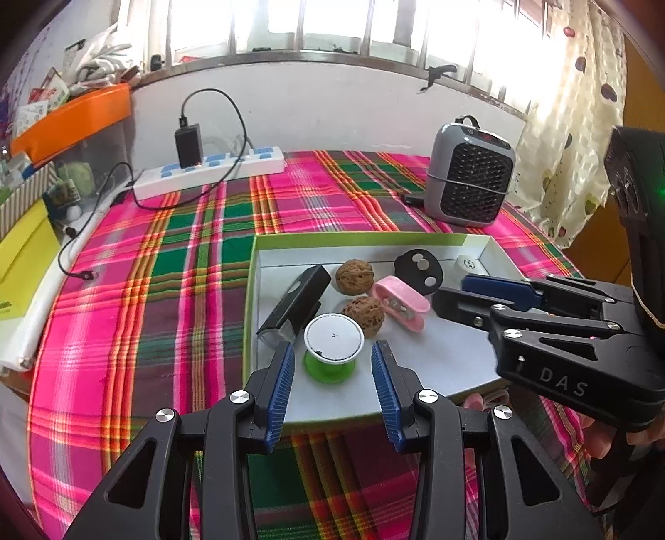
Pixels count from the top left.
**Question:** The arm nudges the pink plastic clip near x=402, y=302 directly toward the white power strip near x=167, y=179. In which image direction does the pink plastic clip near x=402, y=302 move, right or left? Answer in JSON.
**Answer:** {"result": "left"}

**Question:** In a depth visualization where nearer surfaces are drawn brighter, which would appear brighter, the white power strip near x=167, y=179 or the pink plastic clip near x=402, y=302? Answer in JSON.
**Answer:** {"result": "the pink plastic clip"}

**Question:** If a cord tied at the lens exactly reached the pink plastic clip near x=402, y=302, would it be too short for the white power strip near x=167, y=179? Answer in JSON.
**Answer:** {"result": "yes"}

**Question:** Were this image turned on its side clockwise, would the white power strip near x=167, y=179 be shown below or above the pink plastic clip near x=402, y=302? Answer in JSON.
**Answer:** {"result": "above"}

**Question:** If x were measured leftward from the right edge, which of the black grille near x=474, y=165 and the image centre would have the higher x, the object or the centre? Answer in JSON.
**Answer:** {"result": "the centre"}

